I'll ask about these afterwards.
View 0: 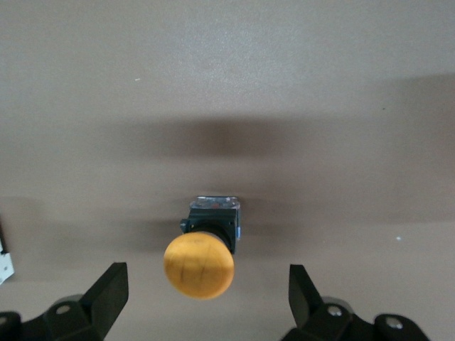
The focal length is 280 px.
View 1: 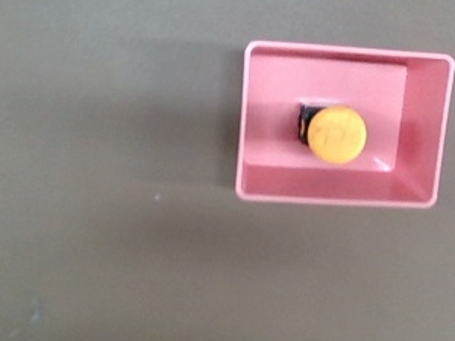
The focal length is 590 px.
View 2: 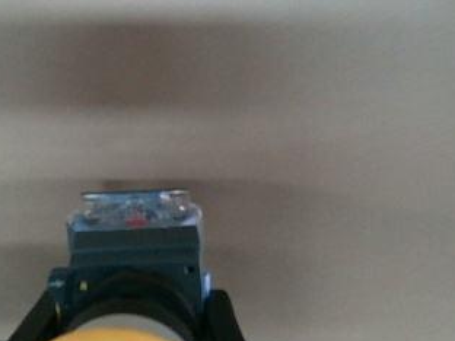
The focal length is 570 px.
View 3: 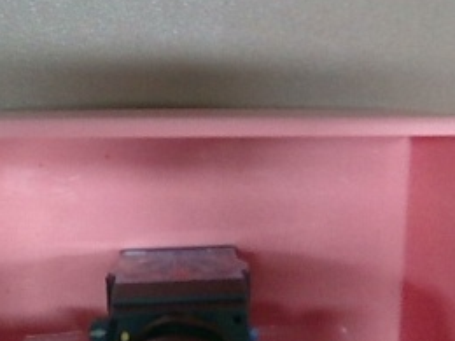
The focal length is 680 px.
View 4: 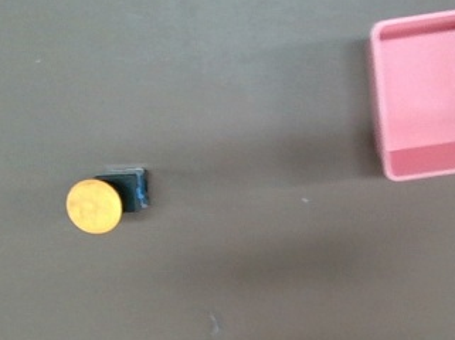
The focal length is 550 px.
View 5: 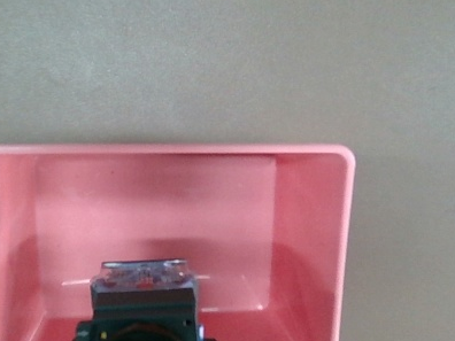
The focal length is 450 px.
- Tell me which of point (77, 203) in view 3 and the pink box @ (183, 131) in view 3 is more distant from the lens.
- Point (77, 203) in view 3 is further away.
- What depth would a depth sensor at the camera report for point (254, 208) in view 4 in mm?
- I'd say 465 millimetres.
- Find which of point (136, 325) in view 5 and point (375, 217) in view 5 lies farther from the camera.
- The more distant is point (375, 217) in view 5.
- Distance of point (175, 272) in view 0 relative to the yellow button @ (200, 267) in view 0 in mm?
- I'd say 14 millimetres.
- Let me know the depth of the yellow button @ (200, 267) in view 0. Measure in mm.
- About 143 millimetres.
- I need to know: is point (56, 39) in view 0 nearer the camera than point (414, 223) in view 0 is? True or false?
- True.
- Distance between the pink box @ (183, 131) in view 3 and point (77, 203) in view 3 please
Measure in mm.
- About 71 millimetres.
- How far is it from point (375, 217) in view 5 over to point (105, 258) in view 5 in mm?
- Close to 154 millimetres.
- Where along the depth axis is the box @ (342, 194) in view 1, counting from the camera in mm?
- The camera is 428 millimetres from the box @ (342, 194) in view 1.
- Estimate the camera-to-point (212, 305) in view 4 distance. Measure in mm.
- It's 485 millimetres away.
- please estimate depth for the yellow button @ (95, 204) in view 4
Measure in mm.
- Its depth is about 392 millimetres.
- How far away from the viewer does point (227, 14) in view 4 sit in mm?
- 438 millimetres, roughly.
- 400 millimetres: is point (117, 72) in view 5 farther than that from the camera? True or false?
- False.
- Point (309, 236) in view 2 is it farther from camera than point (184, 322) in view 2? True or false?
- True.
